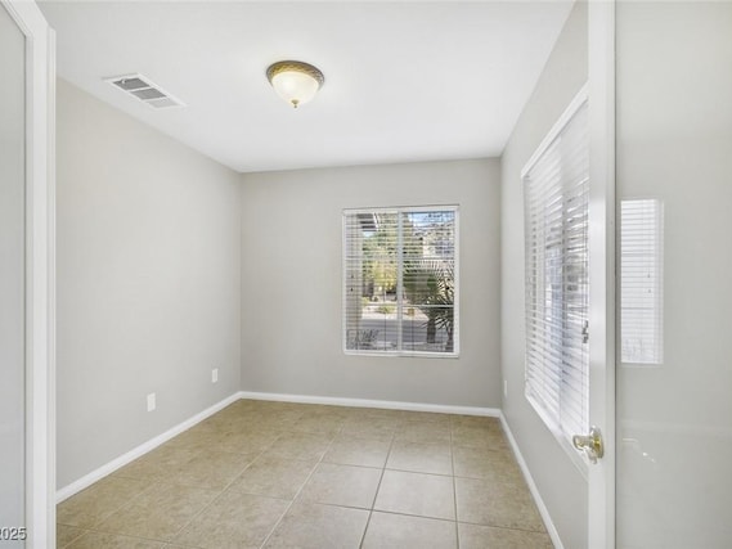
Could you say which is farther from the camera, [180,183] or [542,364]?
[180,183]

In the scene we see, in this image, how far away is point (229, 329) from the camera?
394 centimetres

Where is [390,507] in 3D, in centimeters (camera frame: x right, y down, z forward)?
(14, 138, 214)

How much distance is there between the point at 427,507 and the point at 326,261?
8.09ft

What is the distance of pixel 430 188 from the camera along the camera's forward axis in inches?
146

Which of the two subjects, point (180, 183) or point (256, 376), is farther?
point (256, 376)

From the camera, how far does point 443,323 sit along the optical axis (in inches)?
147

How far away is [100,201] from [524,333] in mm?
3051

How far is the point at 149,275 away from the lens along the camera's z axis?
287 centimetres

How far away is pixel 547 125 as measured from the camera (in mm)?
1985

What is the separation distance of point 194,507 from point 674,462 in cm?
239

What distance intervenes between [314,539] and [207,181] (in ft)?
10.3

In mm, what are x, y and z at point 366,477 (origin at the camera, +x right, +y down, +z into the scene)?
(0, 1376, 2448)

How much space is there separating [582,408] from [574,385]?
13cm

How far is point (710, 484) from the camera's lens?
0.57 metres

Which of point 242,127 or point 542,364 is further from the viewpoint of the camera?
point 242,127

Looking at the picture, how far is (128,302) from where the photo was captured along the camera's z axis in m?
2.66

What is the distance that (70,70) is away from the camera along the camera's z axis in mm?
2053

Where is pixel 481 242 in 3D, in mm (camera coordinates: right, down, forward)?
(1150, -321, 3586)

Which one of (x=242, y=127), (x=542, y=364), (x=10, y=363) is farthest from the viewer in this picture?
(x=242, y=127)

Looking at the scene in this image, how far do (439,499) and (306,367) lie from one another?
209 centimetres

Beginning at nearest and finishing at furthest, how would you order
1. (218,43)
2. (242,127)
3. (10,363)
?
(10,363) → (218,43) → (242,127)

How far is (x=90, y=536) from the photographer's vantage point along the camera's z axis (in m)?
1.89
